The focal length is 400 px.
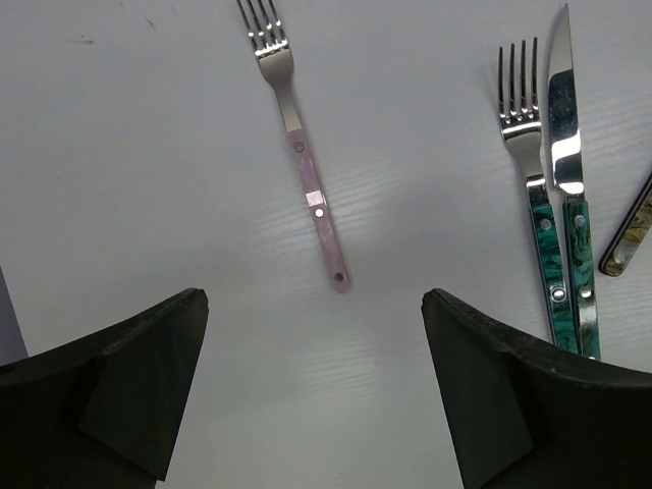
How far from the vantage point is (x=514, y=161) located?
10.04 inches

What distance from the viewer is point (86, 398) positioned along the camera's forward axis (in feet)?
0.255

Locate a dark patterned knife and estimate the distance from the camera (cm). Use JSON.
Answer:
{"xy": [627, 239], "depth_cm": 24.5}

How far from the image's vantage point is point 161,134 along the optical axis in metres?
0.291

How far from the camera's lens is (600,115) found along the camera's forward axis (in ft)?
0.805

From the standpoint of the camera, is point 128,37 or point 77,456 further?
point 128,37

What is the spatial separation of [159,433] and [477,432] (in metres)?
0.085

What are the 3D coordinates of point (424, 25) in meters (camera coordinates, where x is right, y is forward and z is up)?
(0.062, 0.256, 0.145)

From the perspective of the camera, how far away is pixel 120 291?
30.9 cm

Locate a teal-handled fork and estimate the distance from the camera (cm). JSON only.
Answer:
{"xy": [535, 195], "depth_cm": 25.0}

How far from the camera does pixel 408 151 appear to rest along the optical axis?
265 mm

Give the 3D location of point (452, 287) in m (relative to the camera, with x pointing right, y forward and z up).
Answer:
(0.084, 0.269, -0.025)

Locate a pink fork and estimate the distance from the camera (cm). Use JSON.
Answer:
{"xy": [311, 195], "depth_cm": 27.7}

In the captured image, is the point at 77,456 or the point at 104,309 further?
the point at 104,309

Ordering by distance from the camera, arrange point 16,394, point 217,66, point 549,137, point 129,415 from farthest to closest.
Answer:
point 217,66
point 549,137
point 129,415
point 16,394

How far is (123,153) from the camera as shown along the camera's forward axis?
29.7cm

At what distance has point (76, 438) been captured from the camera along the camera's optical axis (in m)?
0.075

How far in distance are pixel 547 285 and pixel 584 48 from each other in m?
0.149

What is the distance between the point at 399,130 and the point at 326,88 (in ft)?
0.190

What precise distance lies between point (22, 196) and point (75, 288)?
0.085 m
